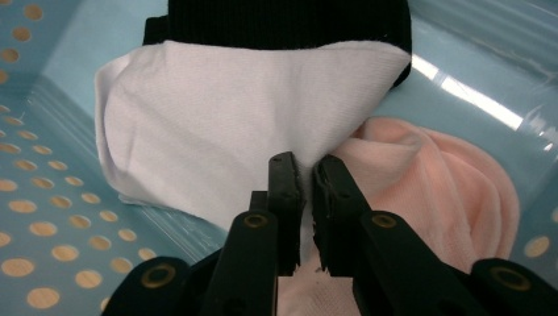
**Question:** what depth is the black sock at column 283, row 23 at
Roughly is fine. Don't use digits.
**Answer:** twelve centimetres

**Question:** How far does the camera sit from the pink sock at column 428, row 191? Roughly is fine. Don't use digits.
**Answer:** eleven centimetres

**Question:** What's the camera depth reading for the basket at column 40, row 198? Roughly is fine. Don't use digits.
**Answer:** thirteen centimetres

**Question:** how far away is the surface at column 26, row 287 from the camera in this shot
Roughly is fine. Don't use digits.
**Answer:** nine centimetres

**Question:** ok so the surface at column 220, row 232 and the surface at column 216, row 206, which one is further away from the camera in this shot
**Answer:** the surface at column 220, row 232

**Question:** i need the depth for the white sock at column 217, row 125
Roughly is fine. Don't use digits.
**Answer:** eleven centimetres

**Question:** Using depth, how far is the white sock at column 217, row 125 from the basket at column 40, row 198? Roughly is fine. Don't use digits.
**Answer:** nine centimetres

